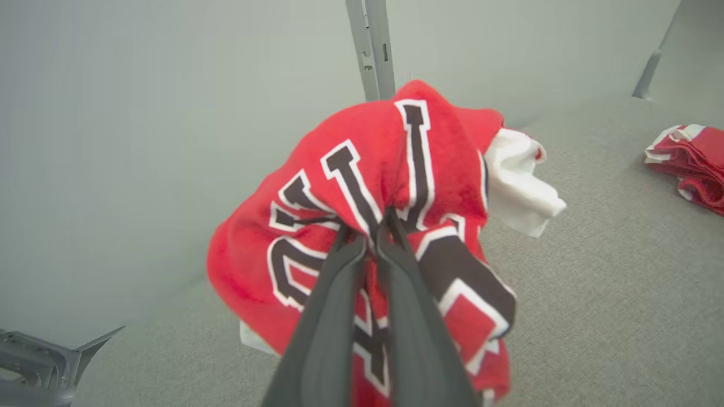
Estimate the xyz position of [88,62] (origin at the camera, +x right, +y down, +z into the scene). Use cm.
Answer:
(-41.2, -20.1, 39.4)

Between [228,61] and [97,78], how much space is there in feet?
0.65

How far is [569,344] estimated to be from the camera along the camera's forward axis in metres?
0.26

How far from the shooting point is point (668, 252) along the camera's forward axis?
30.0cm

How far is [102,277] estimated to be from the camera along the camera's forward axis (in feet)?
2.00

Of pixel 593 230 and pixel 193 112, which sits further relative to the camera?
pixel 193 112

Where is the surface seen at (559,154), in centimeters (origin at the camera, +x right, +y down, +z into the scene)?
(32.2, -6.6, 44.3)

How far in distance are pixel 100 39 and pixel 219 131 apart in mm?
214

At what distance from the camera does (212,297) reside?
37.5 cm

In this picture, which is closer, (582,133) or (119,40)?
(119,40)

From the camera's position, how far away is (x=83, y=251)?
556mm

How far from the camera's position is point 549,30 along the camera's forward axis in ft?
2.37

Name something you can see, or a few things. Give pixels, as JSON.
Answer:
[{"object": "red garment", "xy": [407, 170]}]

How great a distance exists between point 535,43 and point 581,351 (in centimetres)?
78.2

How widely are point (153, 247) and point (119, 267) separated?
93 mm

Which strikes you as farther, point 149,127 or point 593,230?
point 149,127

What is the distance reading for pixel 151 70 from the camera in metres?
0.44

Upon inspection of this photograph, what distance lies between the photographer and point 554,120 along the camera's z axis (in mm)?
514
